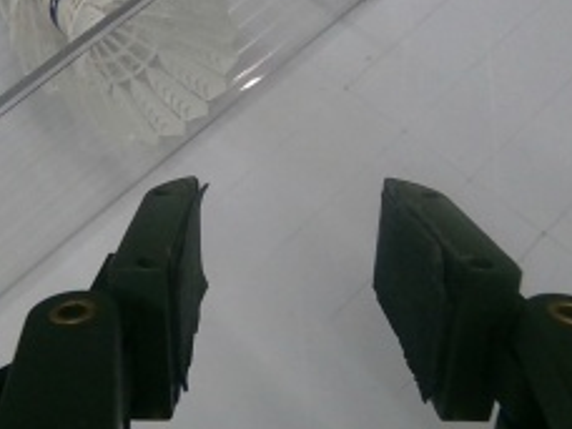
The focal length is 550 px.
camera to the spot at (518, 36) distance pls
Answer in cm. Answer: 22.3
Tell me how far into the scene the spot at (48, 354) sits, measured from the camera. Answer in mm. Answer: 62
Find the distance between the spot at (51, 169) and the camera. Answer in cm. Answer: 21.4
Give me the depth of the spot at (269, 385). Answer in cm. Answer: 17.6
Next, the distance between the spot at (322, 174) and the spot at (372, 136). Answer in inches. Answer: 1.0
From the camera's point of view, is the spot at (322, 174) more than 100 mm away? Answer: yep
